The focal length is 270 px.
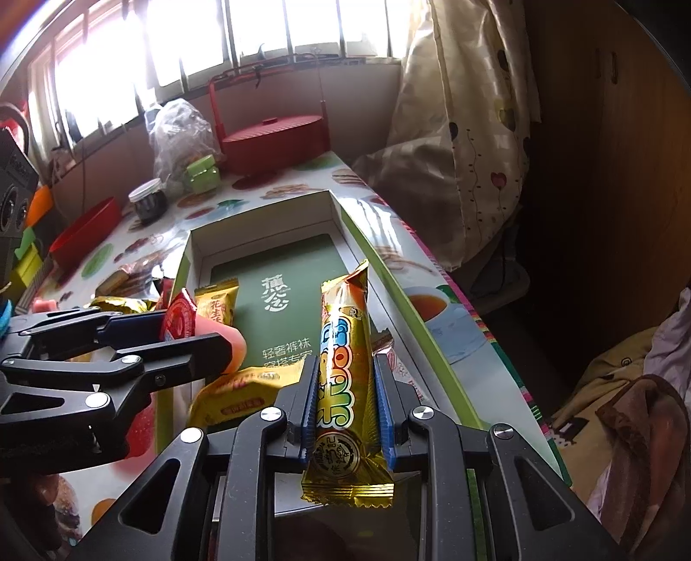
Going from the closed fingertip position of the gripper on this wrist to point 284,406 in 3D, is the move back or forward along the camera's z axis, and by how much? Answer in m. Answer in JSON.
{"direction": "back", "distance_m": 0.046}

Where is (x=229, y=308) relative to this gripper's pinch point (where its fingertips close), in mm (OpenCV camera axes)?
(-82, -26, 45)

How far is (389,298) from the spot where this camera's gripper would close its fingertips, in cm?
5.6

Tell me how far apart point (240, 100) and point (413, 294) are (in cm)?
63.5

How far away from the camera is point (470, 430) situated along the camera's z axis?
71 millimetres

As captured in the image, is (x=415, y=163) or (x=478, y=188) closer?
(x=478, y=188)

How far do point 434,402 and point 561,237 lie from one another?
2.487 feet

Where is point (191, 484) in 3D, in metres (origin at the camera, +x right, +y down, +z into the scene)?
(-0.038, 0.047, 0.045)

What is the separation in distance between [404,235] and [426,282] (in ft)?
0.211

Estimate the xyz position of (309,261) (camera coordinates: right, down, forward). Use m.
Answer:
(-0.029, -0.027, 0.224)

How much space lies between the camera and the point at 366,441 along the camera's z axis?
8.7cm

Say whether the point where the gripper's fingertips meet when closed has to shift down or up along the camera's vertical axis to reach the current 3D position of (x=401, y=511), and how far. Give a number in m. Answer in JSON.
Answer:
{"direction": "down", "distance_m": 0.067}

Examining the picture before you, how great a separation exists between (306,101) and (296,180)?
35.5 centimetres

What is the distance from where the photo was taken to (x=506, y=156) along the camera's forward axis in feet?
1.442

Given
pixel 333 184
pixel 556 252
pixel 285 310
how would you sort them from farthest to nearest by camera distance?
pixel 556 252 → pixel 333 184 → pixel 285 310

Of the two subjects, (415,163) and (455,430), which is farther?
(415,163)

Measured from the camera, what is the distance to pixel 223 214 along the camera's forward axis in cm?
32.6

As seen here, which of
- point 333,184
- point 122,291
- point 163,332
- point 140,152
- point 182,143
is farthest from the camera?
point 140,152

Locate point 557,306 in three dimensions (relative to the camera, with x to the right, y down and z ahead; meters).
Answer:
(0.668, 0.039, 0.634)

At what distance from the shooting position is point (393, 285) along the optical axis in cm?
15.0

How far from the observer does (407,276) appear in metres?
0.204

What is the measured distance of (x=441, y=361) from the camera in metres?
0.113

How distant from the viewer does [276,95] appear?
0.507 metres

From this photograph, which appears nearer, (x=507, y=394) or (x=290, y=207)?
(x=507, y=394)

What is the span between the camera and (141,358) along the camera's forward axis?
72 mm

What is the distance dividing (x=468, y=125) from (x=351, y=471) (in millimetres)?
620

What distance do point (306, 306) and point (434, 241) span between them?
459mm
